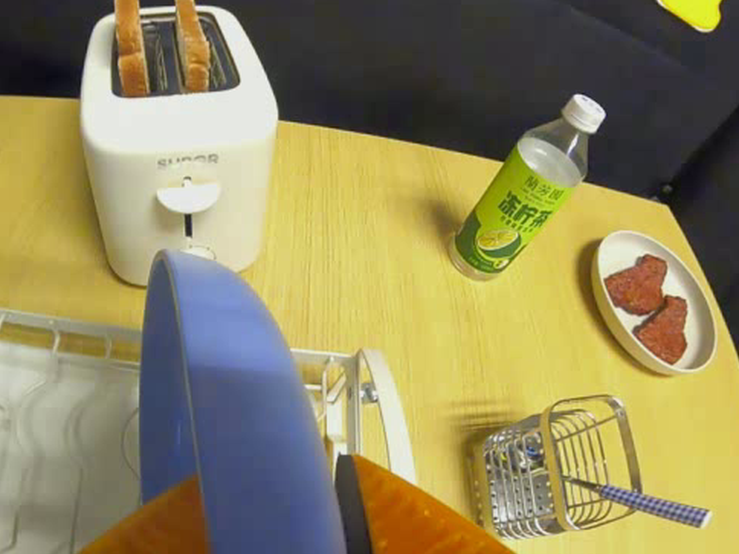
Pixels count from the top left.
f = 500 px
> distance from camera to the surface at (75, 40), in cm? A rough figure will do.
It's about 44 cm away.
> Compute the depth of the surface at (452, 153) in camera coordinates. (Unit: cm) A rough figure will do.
The surface at (452, 153) sits about 57 cm away.
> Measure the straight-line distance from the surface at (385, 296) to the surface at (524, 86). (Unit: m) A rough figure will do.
roughly 0.42 m
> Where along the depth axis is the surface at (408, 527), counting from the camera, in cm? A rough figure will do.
It's 10 cm away.
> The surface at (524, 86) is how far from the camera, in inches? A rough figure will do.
It's roughly 24 in from the lens.
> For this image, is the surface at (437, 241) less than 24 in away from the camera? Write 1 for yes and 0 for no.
1
